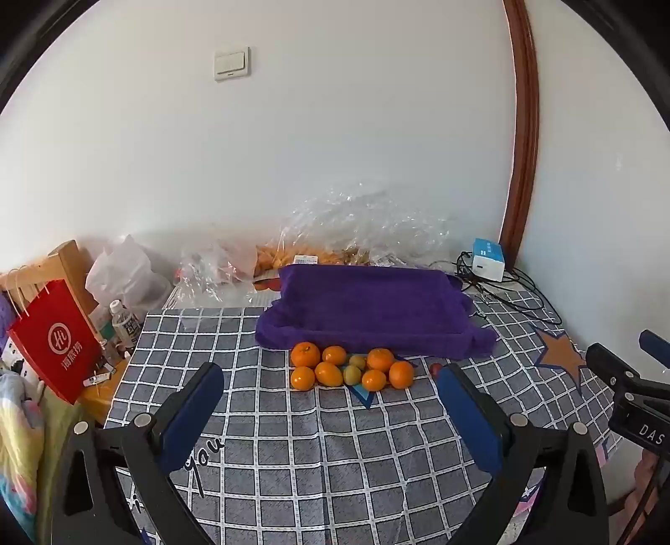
> Quick check: how far is the point at (220, 202) from the point at (248, 326)? Give it in centimeters. Answer in JSON.
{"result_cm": 35.8}
> How far is the point at (140, 168) from where the picture was taken? Give it in centimeters. Answer in JSON.
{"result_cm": 50.4}
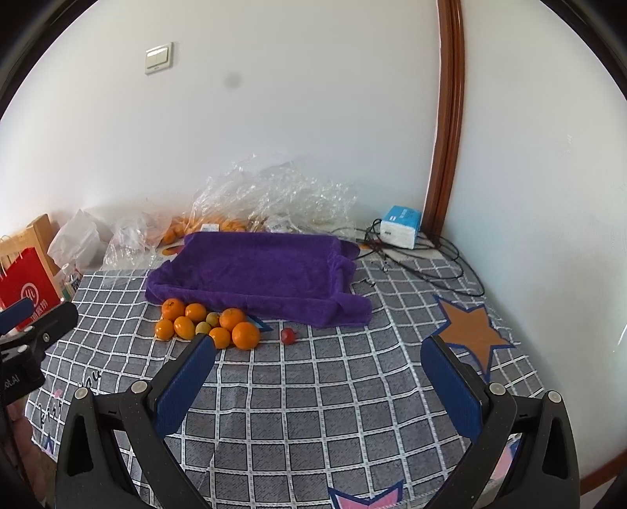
> Quick check: how far is the point at (309, 406) from the point at (219, 451)? Give it in centimeters. Answer in JSON.
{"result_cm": 12.2}
> How far is the point at (256, 369) from where the picture was taken? Give it in centimeters. Answer in JSON.
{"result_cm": 29.0}
